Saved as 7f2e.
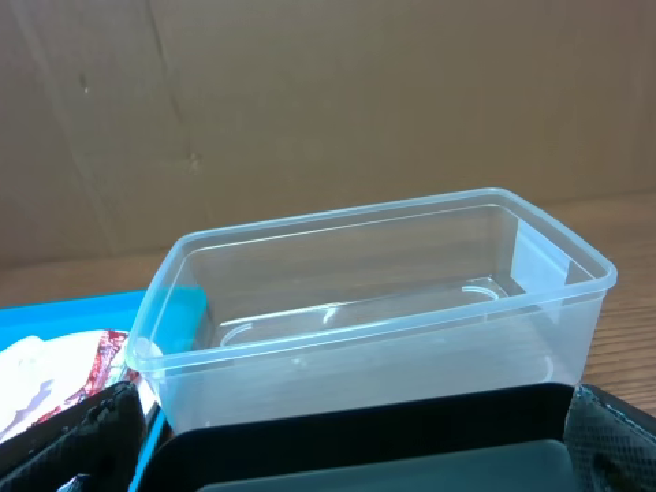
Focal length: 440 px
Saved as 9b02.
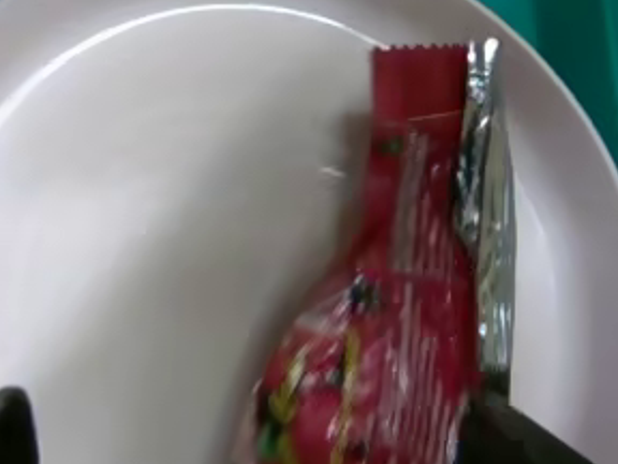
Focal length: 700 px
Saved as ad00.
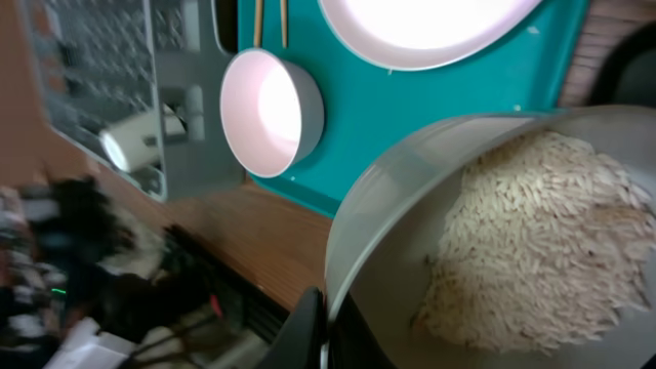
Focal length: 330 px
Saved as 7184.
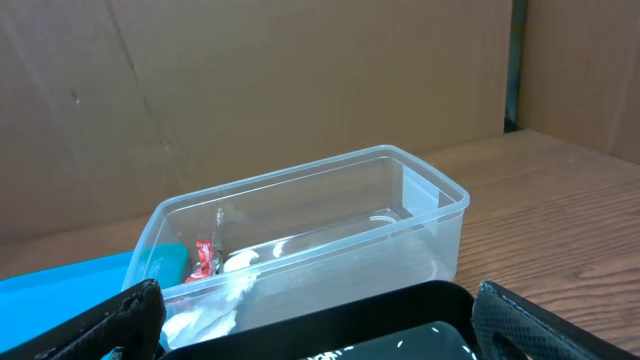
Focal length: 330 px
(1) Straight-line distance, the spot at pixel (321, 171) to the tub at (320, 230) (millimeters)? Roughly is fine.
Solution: ~87 mm.
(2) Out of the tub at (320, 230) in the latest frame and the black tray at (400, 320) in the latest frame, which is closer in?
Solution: The black tray.
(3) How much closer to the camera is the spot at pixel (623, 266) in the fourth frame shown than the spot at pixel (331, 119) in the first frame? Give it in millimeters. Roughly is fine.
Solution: 248 mm.
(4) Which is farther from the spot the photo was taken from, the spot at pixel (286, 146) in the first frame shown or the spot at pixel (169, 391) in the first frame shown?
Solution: The spot at pixel (286, 146) in the first frame shown.
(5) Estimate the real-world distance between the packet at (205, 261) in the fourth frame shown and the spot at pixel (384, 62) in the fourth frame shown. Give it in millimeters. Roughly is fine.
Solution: ~441 mm.
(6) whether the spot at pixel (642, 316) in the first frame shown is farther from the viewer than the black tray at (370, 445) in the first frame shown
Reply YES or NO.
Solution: YES.
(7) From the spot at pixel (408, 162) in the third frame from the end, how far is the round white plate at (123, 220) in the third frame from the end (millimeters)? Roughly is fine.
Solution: ~76 mm.
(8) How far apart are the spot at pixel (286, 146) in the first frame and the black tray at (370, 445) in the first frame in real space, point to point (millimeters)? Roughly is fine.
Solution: ~403 mm.
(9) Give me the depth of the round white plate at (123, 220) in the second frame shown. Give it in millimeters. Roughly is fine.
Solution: ~177 mm.
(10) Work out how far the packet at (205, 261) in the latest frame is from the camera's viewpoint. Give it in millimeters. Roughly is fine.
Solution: ~372 mm.
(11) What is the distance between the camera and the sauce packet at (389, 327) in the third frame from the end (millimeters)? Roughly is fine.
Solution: ~156 mm.
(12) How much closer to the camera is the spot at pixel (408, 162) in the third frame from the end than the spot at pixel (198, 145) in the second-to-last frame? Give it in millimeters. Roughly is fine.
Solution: 230 mm.
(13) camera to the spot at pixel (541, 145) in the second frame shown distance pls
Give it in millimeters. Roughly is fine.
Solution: ~165 mm.
